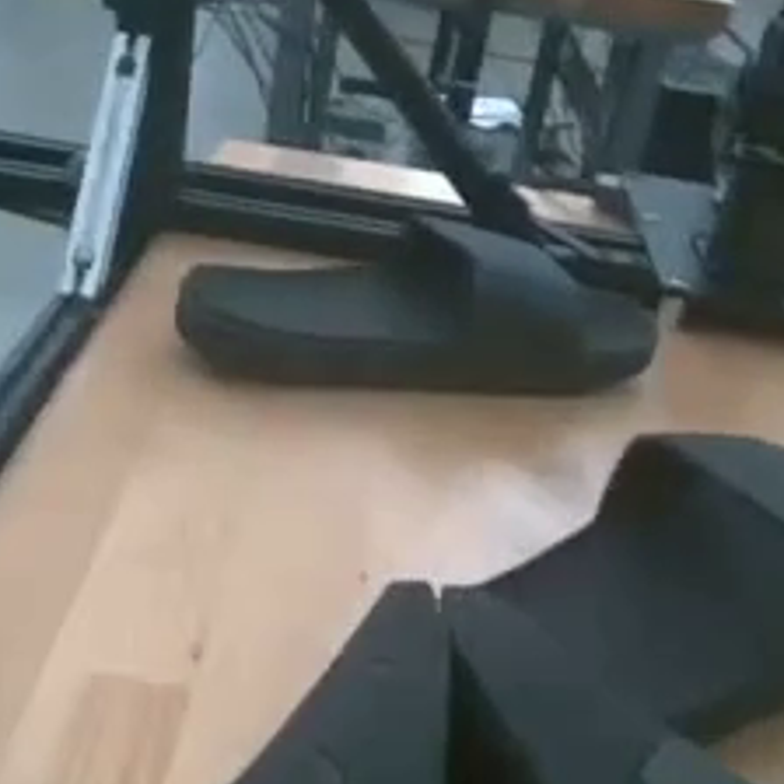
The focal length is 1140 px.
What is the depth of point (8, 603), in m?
0.381
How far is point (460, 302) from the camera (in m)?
0.527
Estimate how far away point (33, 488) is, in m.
0.437
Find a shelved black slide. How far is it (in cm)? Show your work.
Location: (467, 316)
Edges: (180, 294), (652, 314)
Apparent span = sqrt((652 - 180)**2 + (314 - 294)**2) = 472 px
True span ~ 23.6 cm
Distance from the camera = focal length * true span / apparent span = 1140 * 23.6 / 472 = 57.0 cm
